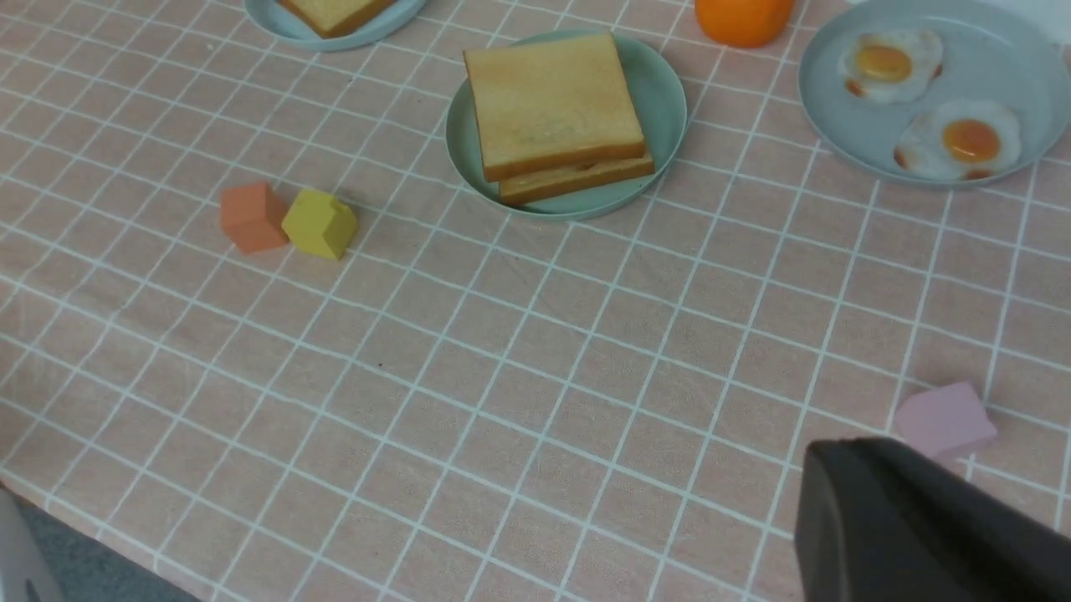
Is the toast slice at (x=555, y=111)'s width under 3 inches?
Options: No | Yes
No
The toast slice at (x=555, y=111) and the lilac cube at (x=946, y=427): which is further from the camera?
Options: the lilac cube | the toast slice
the toast slice
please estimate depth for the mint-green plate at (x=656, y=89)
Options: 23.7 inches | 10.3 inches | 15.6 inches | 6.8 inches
23.7 inches
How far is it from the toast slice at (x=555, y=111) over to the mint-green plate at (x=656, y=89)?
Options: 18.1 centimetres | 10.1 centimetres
10.1 centimetres
